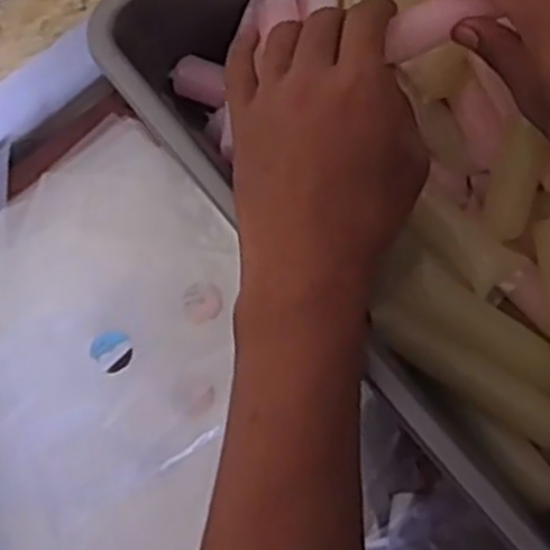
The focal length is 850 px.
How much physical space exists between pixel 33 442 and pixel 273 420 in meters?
0.217

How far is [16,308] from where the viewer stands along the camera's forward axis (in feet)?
1.768

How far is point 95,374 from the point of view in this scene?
526 mm

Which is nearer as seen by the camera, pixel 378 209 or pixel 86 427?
pixel 378 209

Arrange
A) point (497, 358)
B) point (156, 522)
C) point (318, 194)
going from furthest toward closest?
point (156, 522) > point (497, 358) > point (318, 194)

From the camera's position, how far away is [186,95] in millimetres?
515

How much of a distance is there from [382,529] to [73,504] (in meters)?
0.176

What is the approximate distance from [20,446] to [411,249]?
25.2 cm

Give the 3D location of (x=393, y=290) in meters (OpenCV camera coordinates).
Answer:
(0.065, 0.008, 0.469)

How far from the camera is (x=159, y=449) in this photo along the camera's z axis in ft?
1.706

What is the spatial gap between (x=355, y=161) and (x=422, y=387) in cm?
14.8

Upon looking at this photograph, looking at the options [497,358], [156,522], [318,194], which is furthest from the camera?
[156,522]

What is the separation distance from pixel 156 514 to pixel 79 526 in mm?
44

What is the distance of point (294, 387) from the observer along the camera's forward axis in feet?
1.203

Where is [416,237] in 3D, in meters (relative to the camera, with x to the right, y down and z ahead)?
(0.079, -0.021, 0.467)

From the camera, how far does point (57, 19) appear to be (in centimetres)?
54.7

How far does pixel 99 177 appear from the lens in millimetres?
557

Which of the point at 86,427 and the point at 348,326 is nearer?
the point at 348,326

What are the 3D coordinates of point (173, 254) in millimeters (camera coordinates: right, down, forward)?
(-60, -14, 529)

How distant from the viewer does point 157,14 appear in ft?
1.641

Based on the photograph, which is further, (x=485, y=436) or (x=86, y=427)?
(x=86, y=427)

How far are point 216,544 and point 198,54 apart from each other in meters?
0.286

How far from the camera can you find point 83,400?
52.6 centimetres
